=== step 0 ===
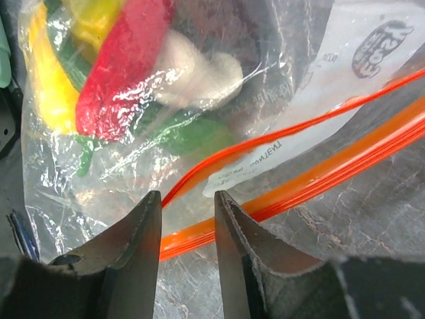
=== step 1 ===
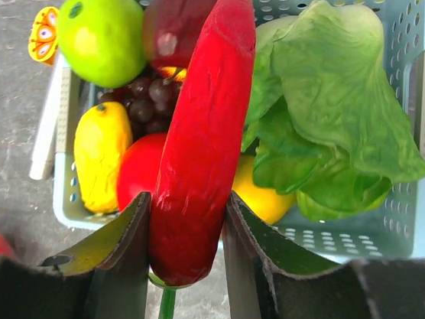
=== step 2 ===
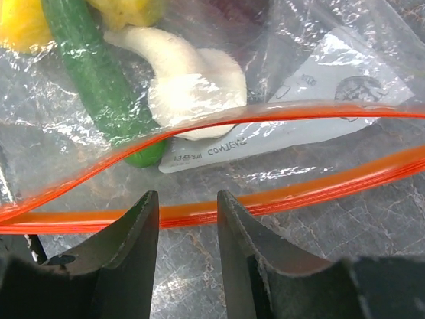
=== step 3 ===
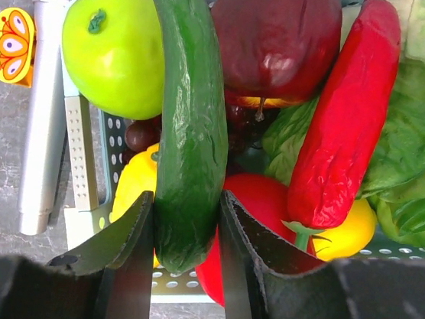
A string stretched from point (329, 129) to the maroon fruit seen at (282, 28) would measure 5.2 centimetres.
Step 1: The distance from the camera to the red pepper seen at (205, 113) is 12.8 centimetres.
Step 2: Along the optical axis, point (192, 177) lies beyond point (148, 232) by 10.0 centimetres.
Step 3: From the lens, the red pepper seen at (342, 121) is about 15.2 centimetres away.
